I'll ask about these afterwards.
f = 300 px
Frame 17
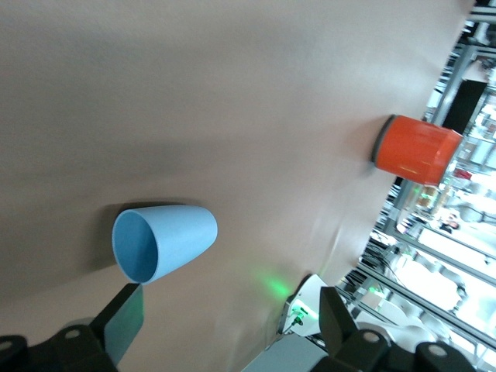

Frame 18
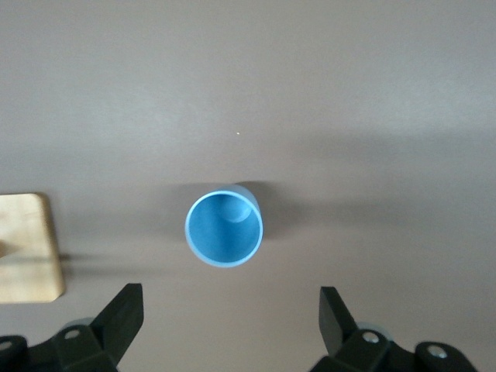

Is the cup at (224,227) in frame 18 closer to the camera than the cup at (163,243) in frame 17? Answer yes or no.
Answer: no
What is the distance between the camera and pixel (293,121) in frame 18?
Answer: 15.0 inches
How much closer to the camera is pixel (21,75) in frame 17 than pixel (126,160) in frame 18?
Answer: 7.2 inches
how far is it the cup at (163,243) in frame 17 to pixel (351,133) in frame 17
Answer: 24.2 inches
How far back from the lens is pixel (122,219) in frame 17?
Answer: 12.7 inches
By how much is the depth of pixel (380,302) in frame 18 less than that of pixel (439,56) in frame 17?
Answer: 28.7 inches
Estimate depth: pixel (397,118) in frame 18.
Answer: 14.8 inches
